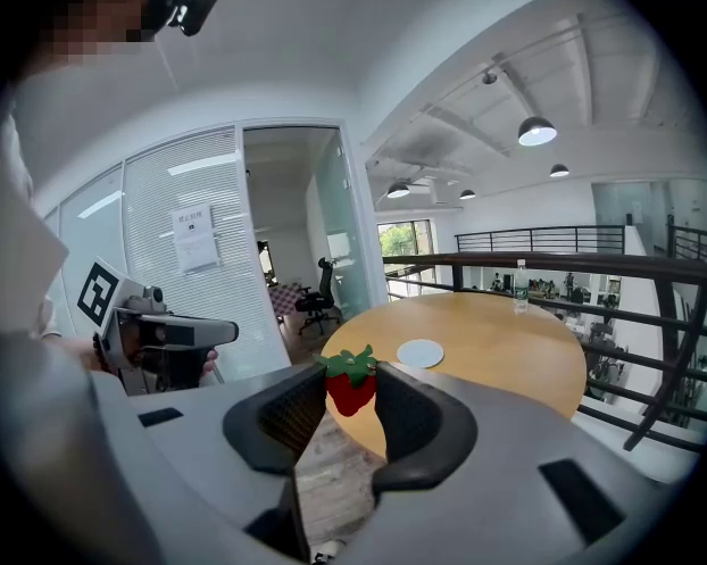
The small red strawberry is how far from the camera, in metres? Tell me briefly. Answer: Depth: 0.10 m.
